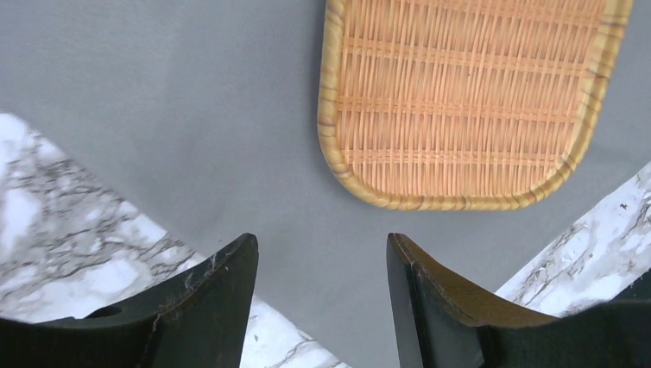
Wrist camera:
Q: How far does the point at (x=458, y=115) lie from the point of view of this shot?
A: The depth is 24.9 centimetres.
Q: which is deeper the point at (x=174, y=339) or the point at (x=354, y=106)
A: The point at (x=354, y=106) is the farther one.
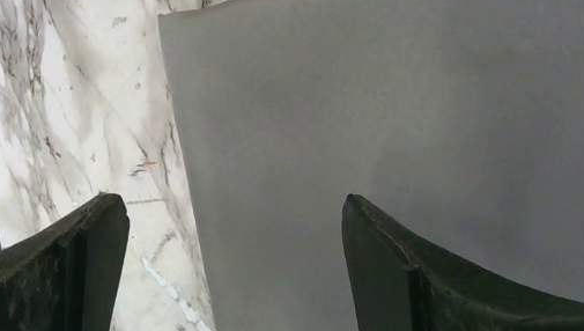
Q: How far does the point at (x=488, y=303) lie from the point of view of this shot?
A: The depth is 7.2 centimetres.
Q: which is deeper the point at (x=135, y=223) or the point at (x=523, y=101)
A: The point at (x=135, y=223) is the farther one.
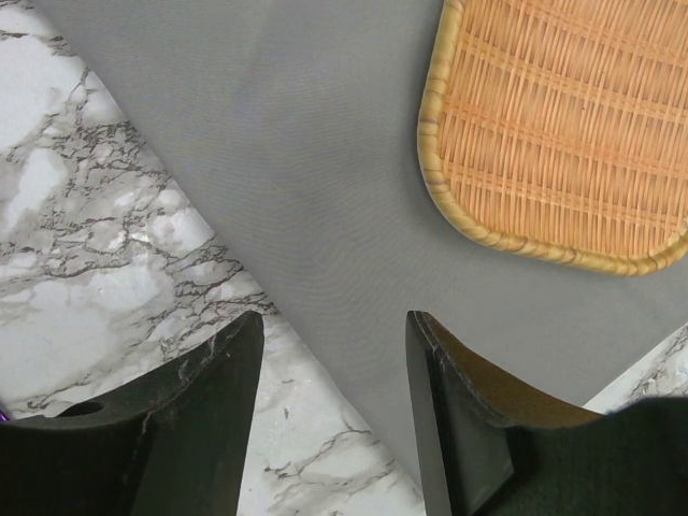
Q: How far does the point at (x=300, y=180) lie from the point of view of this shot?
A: The depth is 23.9 centimetres.
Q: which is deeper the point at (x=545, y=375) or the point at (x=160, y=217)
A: The point at (x=545, y=375) is the farther one.
